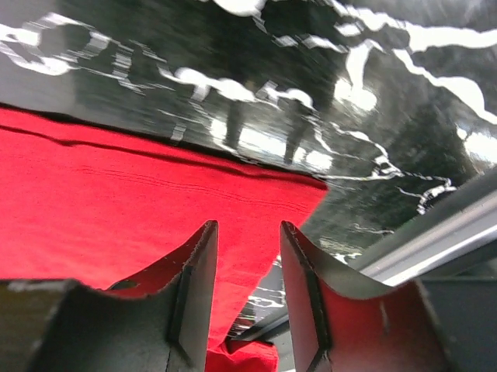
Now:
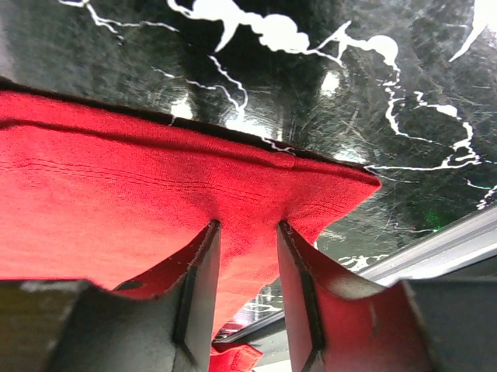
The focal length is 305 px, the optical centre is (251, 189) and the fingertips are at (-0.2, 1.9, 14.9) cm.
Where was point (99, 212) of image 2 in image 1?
[128, 207]
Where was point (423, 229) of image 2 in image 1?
[381, 230]
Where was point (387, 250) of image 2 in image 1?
[359, 249]
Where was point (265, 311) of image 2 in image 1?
[269, 307]
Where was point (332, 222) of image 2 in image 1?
[303, 221]
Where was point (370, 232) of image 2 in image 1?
[338, 231]
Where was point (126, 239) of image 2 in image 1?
[148, 230]
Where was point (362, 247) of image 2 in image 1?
[335, 245]
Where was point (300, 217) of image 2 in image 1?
[275, 215]
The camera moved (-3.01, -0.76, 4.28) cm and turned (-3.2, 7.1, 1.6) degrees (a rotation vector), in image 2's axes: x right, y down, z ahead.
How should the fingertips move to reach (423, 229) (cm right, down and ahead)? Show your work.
Match in image 1: (381, 230)
Lens distortion: small
With the camera's turn undone = (381, 230) rotated by (3.2, -7.1, -1.6) degrees = (339, 208)
Shift in x = 339 − 423 = -84 px
Pixels from centre = 339 − 251 = 88 px
Depth = (focal length × move right − pixels from centre × move ahead) ÷ shift = (305 × (-3.01) − 88 × 4.28) ÷ (-84) = (-918.05 − 376.64) ÷ (-84) = -1294.69 ÷ (-84) = 15.4 cm
Right of the camera = (x − centre x) × depth ÷ focal length = (423 − 251) × 15.4 ÷ 305 = 8.7 cm
Down from the camera = (y − centre y) × depth ÷ focal length = (229 − 189) × 15.4 ÷ 305 = 2.0 cm
Offset = (right, down, depth) − fingertips = (8.7, 2.0, 15.4) − (-0.2, 1.9, 14.9) = (8.9, 0.1, 0.5) cm
Between the fingers? no
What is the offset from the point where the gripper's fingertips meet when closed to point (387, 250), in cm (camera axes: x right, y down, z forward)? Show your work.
Match in image 1: (359, 249)
Lens distortion: small
With the camera's turn undone = (359, 249) rotated by (3.2, -7.1, -1.6) degrees = (319, 227)
Shift in x = 319 − 387 = -68 px
Pixels from centre = 319 − 251 = 68 px
Depth = (focal length × move right − pixels from centre × move ahead) ÷ shift = (305 × (-3.01) − 68 × 4.28) ÷ (-68) = (-918.05 − 291.04) ÷ (-68) = -1209.09 ÷ (-68) = 17.8 cm
Right of the camera = (x − centre x) × depth ÷ focal length = (387 − 251) × 17.8 ÷ 305 = 7.9 cm
Down from the camera = (y − centre y) × depth ÷ focal length = (250 − 189) × 17.8 ÷ 305 = 3.6 cm
Offset = (right, down, depth) − fingertips = (7.9, 3.6, 17.8) − (-0.2, 1.9, 14.9) = (8.1, 1.7, 2.9) cm
Between the fingers? no
